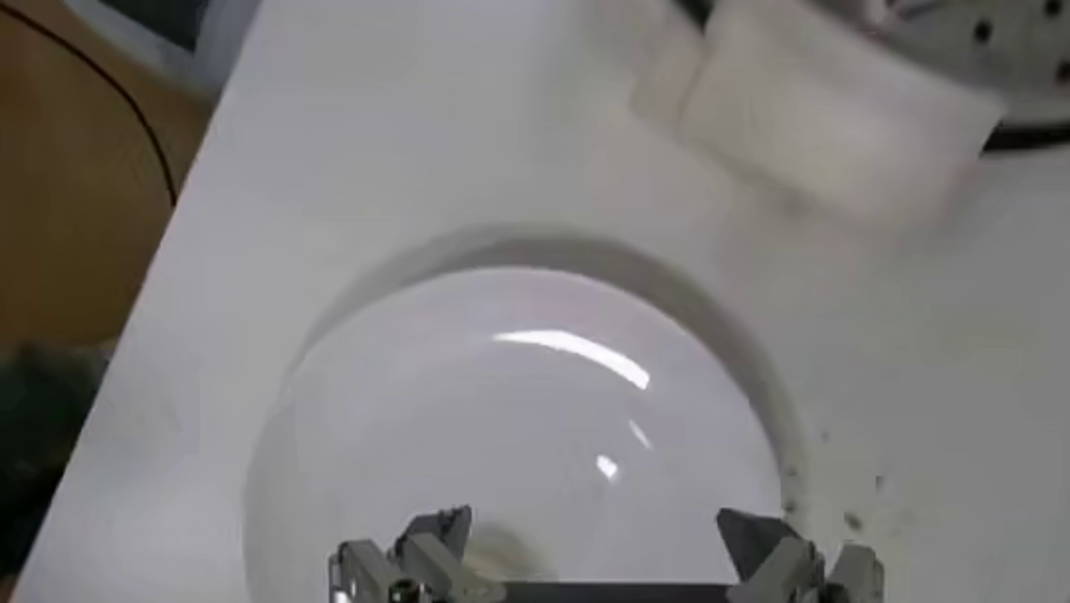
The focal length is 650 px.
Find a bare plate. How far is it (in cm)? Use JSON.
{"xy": [520, 417], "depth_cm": 38.3}
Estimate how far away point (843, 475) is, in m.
0.395
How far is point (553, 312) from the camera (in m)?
0.360
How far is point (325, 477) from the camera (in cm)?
38.1
